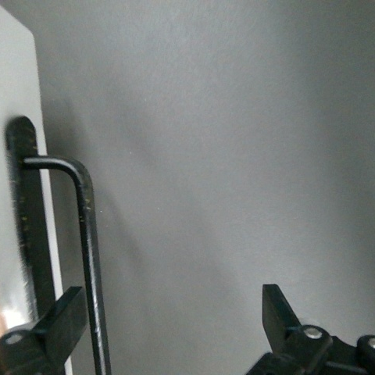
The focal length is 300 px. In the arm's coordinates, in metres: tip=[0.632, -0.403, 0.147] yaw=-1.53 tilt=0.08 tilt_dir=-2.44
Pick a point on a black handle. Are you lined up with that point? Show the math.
Black handle: pixel (87, 257)
Spot straight below the gripper: (177, 228)
Gap right in the image ≈ -0.050 m
Gap up in the image ≈ 0.023 m, after correcting for the viewing angle (in raw pixels, the point is below the landing spot)
Image right, in the arm's axes = (cos(yaw), sin(yaw)) = (cos(-1.53), sin(-1.53)) = (0.041, -0.999)
Image up, in the arm's axes = (-sin(yaw), cos(yaw)) = (0.999, 0.041)
Move = gap right × image right + gap up × image up = -0.050 × (0.041, -0.999) + 0.023 × (0.999, 0.041) = (0.021, 0.051) m
Goal = tip + move = (0.632, -0.403) + (0.021, 0.051) = (0.653, -0.352) m
Length of the move = √(0.021² + 0.051²) = 0.055 m
Lined up (within 0.02 m)? 0.055 ≥ 0.02, so no
